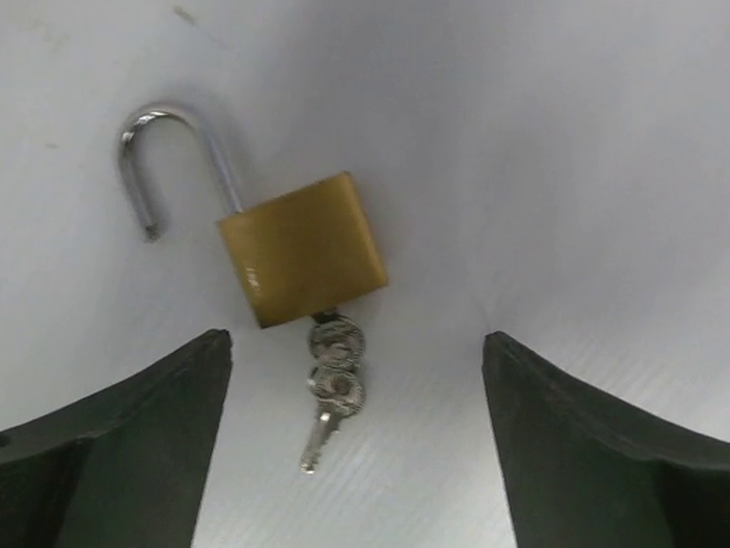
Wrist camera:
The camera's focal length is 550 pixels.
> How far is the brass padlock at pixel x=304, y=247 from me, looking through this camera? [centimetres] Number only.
13.5
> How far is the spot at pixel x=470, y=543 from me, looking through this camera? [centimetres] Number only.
16.2
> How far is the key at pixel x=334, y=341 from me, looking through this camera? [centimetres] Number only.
15.0
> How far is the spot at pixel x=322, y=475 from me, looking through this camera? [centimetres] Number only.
16.1
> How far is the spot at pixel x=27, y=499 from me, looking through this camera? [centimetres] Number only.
6.3
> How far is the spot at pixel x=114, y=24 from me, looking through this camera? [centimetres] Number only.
13.8
